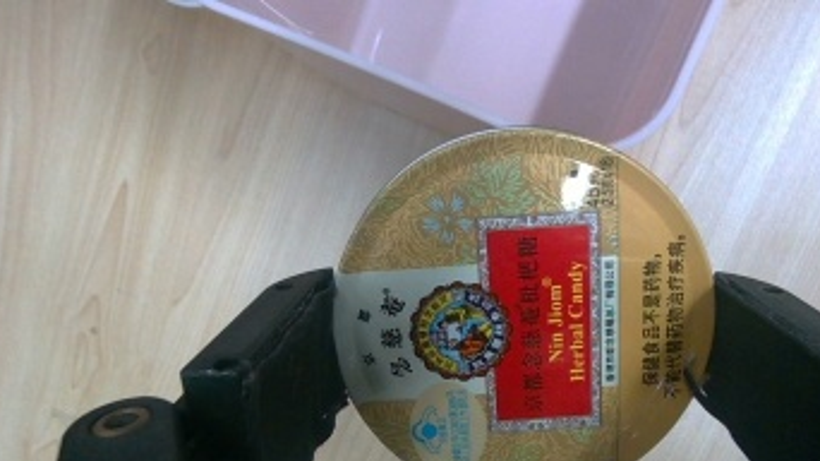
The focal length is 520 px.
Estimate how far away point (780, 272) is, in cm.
25.7
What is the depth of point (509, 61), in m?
0.26
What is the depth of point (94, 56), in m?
0.29
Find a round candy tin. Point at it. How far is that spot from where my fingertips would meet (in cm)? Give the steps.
Where the fingertips would meet: pixel (516, 323), depth ≈ 11.4 cm
Round candy tin: pixel (523, 301), depth ≈ 8.9 cm
Ahead = object depth − fingertip depth = 8.9 − 11.4 = -2.5 cm
Right of the fingertips ≈ -0.1 cm
Down from the fingertips ≈ -0.5 cm
Distance = √(ahead² + right² + down²) = √((-2.5)² + (-0.1)² + (-0.5)²) = 2.6 cm
